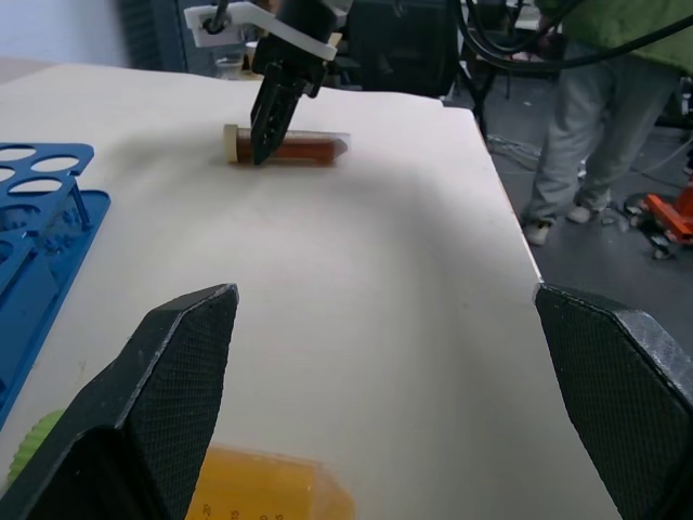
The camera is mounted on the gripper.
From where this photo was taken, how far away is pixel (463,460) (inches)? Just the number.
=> 6.8
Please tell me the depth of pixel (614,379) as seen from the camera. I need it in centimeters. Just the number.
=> 7.2
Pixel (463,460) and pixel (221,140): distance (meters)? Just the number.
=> 0.373
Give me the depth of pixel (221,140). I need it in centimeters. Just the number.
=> 43.1
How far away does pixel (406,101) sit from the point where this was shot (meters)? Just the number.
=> 0.598
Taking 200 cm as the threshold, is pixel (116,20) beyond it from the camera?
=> No.
